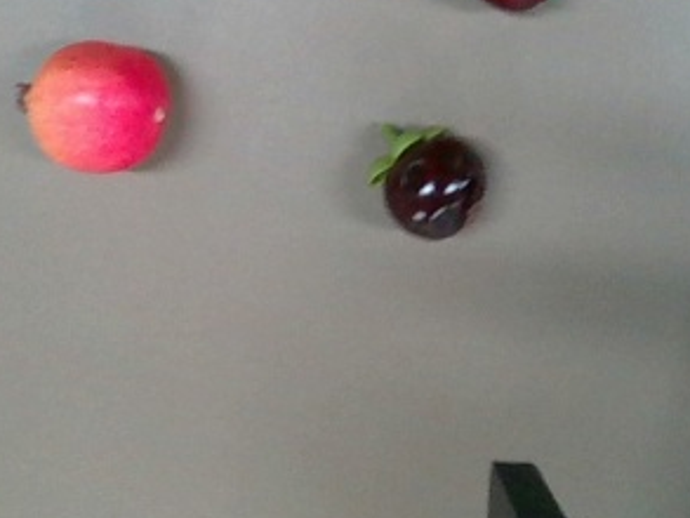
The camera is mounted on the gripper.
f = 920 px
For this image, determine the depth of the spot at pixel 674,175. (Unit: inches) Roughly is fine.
About 22 inches from the camera.
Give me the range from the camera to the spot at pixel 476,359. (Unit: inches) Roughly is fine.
It's roughly 23 inches from the lens.
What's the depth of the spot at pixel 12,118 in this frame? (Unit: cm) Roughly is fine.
Looks like 55 centimeters.
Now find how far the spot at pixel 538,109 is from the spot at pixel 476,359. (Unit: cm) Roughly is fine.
approx 16 centimeters
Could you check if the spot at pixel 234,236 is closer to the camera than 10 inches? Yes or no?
no
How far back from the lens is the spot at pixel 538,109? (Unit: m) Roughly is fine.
The camera is 0.55 meters from the spot at pixel 538,109.
